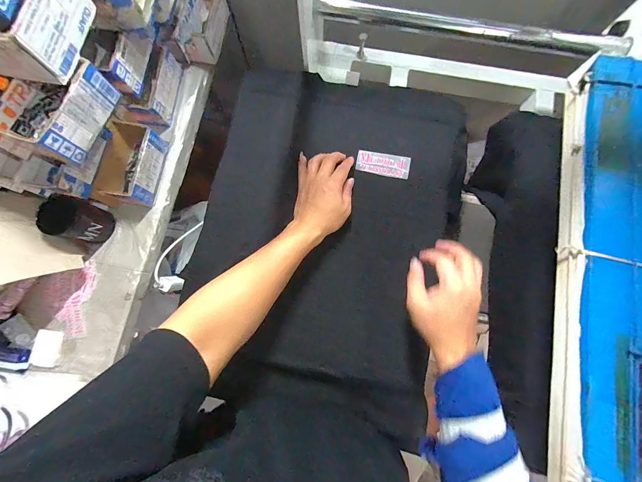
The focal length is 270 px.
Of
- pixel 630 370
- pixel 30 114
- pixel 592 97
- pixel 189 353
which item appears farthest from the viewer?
pixel 30 114

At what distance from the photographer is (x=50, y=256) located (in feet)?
1.770

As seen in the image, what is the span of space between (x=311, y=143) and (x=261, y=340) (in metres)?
0.350

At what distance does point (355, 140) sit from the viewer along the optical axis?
0.505 m

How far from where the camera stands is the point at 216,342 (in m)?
0.310

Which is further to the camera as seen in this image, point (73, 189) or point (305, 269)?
point (73, 189)

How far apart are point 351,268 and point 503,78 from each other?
2.044 ft

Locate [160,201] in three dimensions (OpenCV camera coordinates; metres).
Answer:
(-0.370, -0.092, 0.632)

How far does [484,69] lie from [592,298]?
0.604m

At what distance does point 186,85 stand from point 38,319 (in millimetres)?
627

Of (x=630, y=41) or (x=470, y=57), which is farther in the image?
(x=470, y=57)

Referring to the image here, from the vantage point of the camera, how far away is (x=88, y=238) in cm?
57.2

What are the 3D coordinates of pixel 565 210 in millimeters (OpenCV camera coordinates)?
(348, -43, 389)

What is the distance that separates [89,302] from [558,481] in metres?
0.840

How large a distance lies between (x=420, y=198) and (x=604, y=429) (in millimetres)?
362

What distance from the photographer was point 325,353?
442 mm

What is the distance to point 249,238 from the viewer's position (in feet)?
1.624

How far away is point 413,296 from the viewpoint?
1.147ft

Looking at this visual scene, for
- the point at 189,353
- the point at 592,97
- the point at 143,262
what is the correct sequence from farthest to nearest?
the point at 143,262 > the point at 592,97 > the point at 189,353

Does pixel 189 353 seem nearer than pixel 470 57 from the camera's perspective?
Yes

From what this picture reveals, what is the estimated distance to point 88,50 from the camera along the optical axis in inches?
21.05

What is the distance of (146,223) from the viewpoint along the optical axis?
2.033ft

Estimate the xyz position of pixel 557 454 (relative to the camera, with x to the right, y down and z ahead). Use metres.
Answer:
(0.290, 0.262, 0.336)
